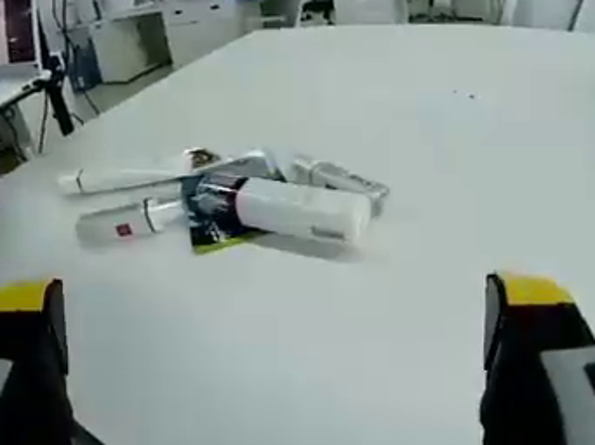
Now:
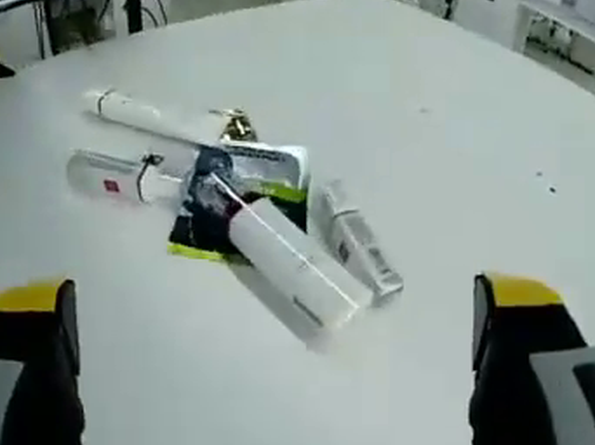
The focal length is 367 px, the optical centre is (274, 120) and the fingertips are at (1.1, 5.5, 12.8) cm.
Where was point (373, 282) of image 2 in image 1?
[364, 193]
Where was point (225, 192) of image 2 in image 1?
[218, 190]
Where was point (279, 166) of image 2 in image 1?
[249, 167]
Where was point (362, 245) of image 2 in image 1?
[342, 177]
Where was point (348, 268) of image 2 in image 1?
[341, 191]
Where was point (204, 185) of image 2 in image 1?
[199, 200]
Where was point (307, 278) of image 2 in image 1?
[316, 210]
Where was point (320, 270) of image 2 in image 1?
[321, 198]
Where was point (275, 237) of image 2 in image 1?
[275, 200]
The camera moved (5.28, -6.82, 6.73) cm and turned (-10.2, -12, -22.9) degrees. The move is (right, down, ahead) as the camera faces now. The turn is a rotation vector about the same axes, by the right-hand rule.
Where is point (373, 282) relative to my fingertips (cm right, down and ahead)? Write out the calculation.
In image 1: (364, 193)
Lens distortion: too large to triangulate
Depth ≈ 25.2 cm
Right of the camera ≈ 7.5 cm
Down from the camera ≈ 12.3 cm
From the fingertips = (right, down, depth) - fingertips = (7.5, 12.3, 25.2) - (1.1, 5.5, 12.8) = (6.4, 6.8, 12.4) cm
Between the fingers? no
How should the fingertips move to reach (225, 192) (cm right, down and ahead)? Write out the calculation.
In image 1: (218, 190)
Lens distortion: small
With the camera's turn undone = (218, 190) rotated by (10.2, 12, 22.9) degrees = (284, 113)
Disparity in y = 113 - 192 = -79 px
Pixels from centre = 113 - 120 = -7 px
Depth = (focal length * move down - pixels from centre * move ahead) / disparity = (367 * (-6.82) - (-7) * 6.73) / (-79) = (-2502.94 - (-47.11)) / (-79) = -2455.83 / (-79) = 31.1 cm
Right of the camera ≈ -4.3 cm
Down from the camera ≈ 6.2 cm
From the fingertips = (right, down, depth) - fingertips = (-4.3, 6.2, 31.1) - (1.1, 5.5, 12.8) = (-5.4, 0.7, 18.3) cm
Between the fingers? no
